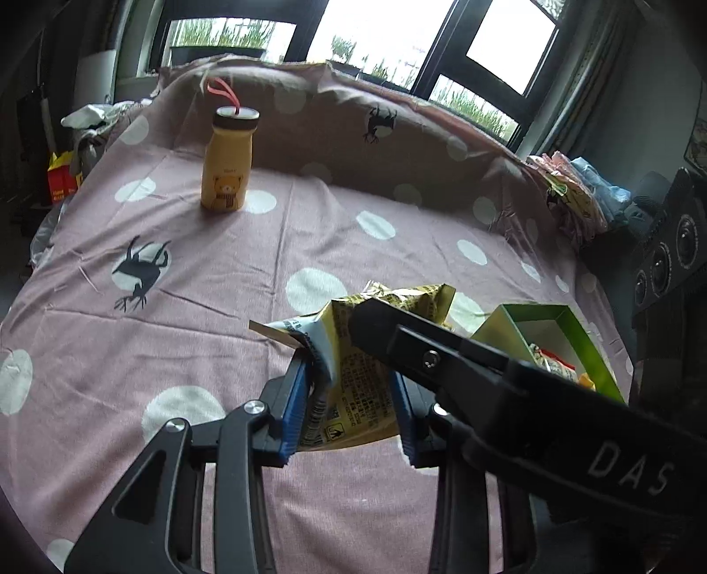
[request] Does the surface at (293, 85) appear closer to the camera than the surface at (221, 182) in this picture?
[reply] No.
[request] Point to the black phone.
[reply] No black phone in view.
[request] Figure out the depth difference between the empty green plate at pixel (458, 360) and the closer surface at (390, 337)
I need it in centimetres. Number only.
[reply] Not in view.
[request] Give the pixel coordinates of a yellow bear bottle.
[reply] (227, 168)
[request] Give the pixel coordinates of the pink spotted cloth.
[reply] (220, 274)
